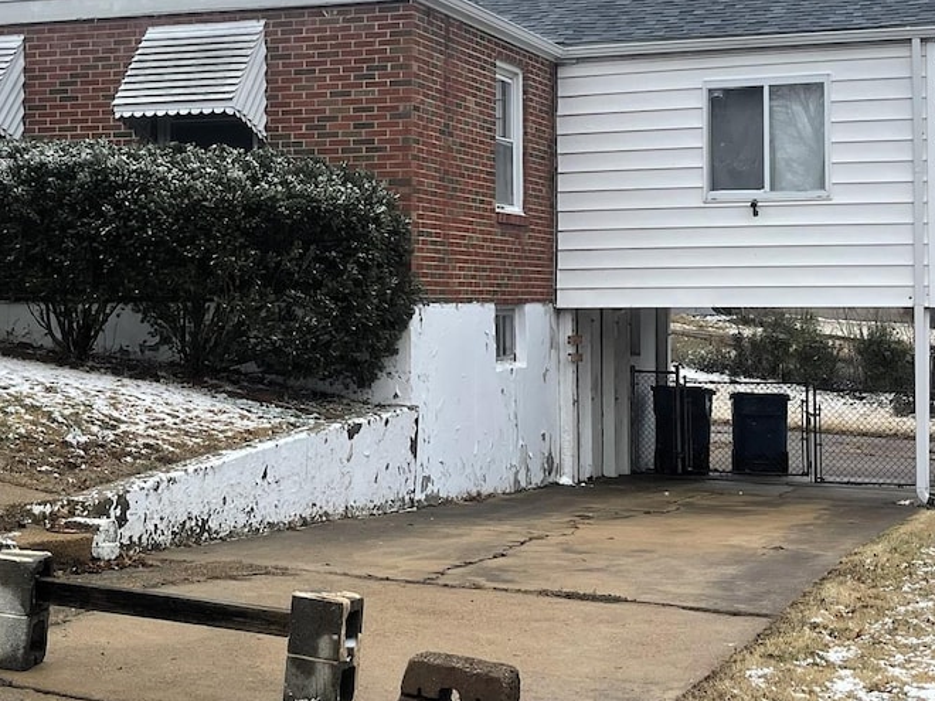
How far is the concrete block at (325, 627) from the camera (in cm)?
565.2
